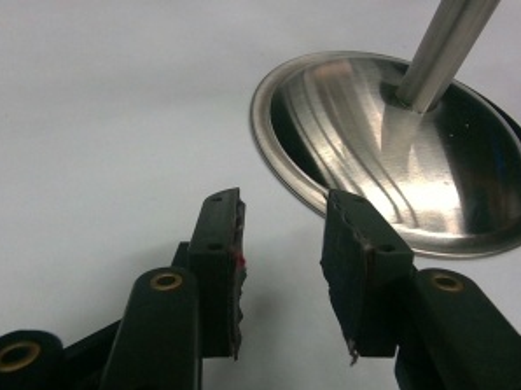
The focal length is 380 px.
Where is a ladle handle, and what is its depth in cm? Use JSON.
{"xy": [427, 83], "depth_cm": 16.6}
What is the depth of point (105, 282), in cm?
12.1
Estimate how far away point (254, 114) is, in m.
0.181
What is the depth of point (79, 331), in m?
0.111
